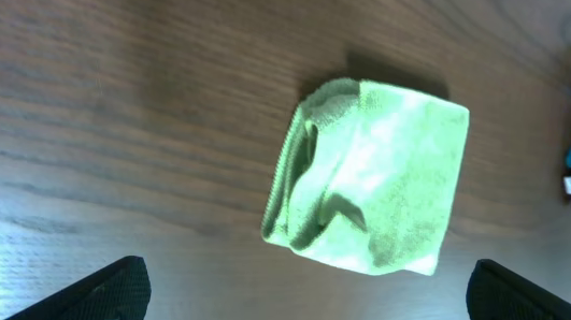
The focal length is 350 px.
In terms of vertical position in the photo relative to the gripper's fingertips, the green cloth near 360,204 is further up.
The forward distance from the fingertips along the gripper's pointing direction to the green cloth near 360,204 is 14.6 cm.
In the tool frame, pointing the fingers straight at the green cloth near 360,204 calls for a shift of 4.2 cm to the right and 7.8 cm down.
